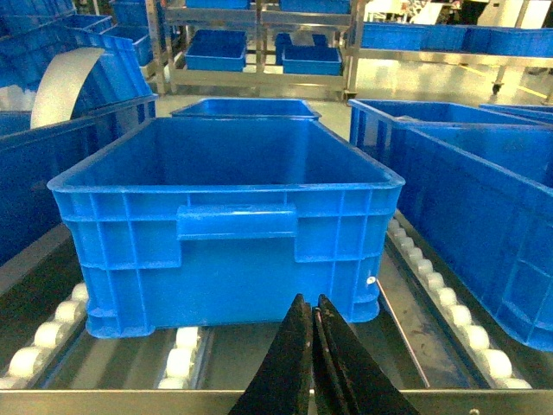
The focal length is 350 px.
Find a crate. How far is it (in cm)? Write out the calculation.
Position in the image: (225, 251)
Edge pixels: (66, 225), (396, 204)
Size in the image = √((396 - 66)² + (225 - 204)²) = 331 px
Real size ≈ 29.3 cm
Distance from the camera = focal length · real size / size in the image = 350 · 29.3 / 331 = 31.0 cm
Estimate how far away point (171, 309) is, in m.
0.344
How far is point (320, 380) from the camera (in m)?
0.080
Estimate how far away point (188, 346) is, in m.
0.353
